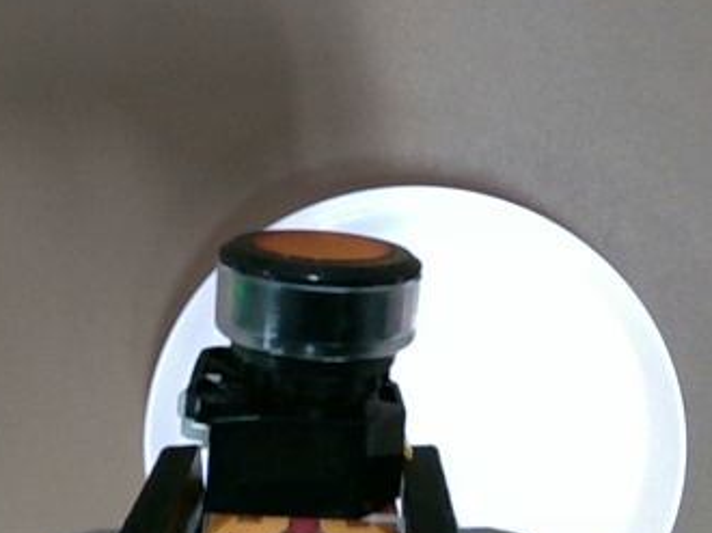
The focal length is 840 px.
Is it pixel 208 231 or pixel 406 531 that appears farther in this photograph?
pixel 208 231

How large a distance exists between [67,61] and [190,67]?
0.142ft

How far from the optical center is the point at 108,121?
11.36 inches

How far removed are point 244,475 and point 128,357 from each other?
0.179 m

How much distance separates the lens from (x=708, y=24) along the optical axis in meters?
0.278

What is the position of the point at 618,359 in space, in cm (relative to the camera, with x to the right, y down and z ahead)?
(9.1, 3.2, 29.3)

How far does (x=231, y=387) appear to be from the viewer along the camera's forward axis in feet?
0.461

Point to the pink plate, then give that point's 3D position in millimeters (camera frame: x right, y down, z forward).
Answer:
[566, 376], at (73, 38, 296)

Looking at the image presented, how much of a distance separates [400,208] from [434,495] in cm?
14.9

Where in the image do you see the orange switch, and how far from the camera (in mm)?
(309, 385), 136 mm

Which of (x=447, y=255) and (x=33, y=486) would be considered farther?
(x=33, y=486)

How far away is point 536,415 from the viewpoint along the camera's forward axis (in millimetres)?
300

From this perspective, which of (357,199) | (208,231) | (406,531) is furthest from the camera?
(208,231)

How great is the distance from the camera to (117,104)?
0.287 metres

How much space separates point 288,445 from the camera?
0.136 m

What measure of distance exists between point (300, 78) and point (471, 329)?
10.5 cm

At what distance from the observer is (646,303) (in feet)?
0.975

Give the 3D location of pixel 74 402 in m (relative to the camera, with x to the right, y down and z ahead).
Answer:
(-0.102, 0.049, 0.309)

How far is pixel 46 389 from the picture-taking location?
0.308m
